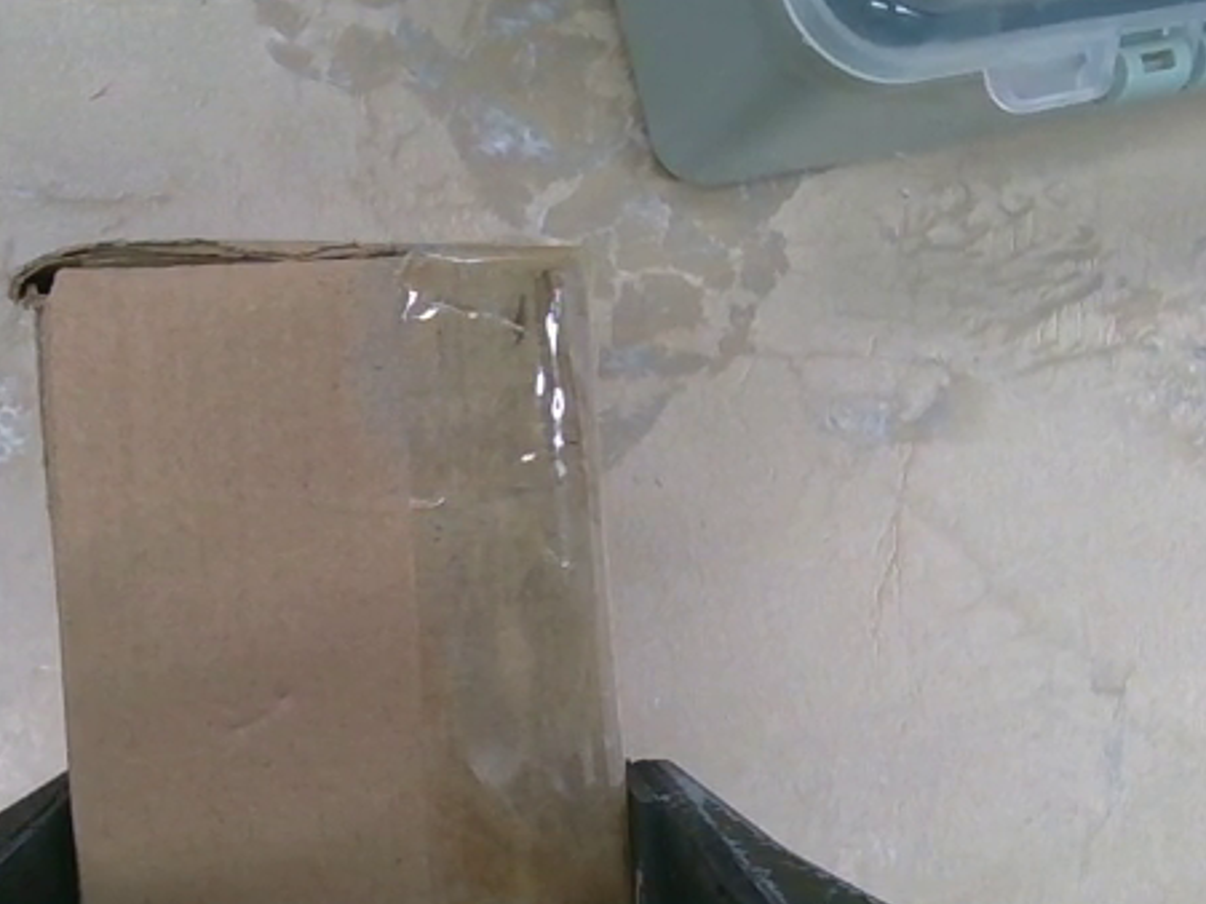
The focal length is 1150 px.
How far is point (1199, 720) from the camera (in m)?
0.360
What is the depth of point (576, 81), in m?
0.323
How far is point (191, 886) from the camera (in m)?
0.120
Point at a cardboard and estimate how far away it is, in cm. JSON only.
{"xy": [322, 474], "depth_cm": 12.2}
